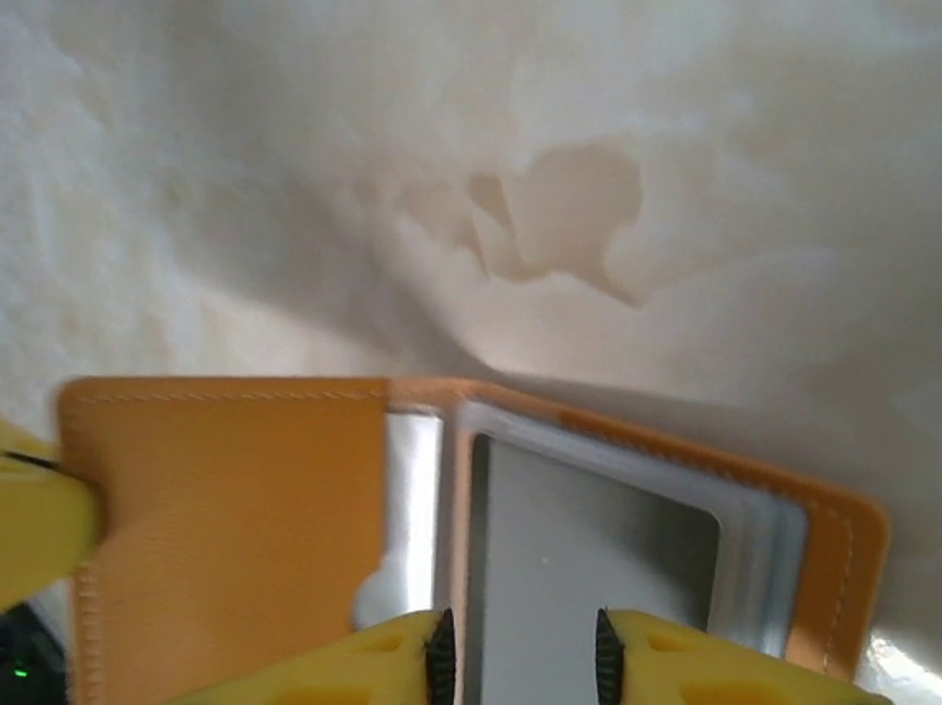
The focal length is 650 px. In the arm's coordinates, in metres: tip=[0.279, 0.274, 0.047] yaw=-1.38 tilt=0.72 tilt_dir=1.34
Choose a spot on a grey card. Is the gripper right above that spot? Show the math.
Grey card: at (572, 539)
Where the gripper would land: (634, 565)
Error right in the picture ≈ -0.014 m
Error up in the picture ≈ 0.002 m
Picture right, in the arm's axes = (cos(yaw), sin(yaw)) = (cos(-1.38), sin(-1.38)) = (0.190, -0.982)
Picture up, in the arm's axes = (-sin(yaw), cos(yaw)) = (0.982, 0.190)
Move = error right · picture right + error up · picture up = -0.014 · (0.190, -0.982) + 0.002 · (0.982, 0.190) = (-0.001, 0.014) m
New position = tip + move = (0.279, 0.274) + (-0.001, 0.014) = (0.278, 0.288) m
Distance to move = √((-0.001)² + 0.014²) = 0.014 m
Lined up (within 0.02 m)? 0.014 < 0.02, so yes
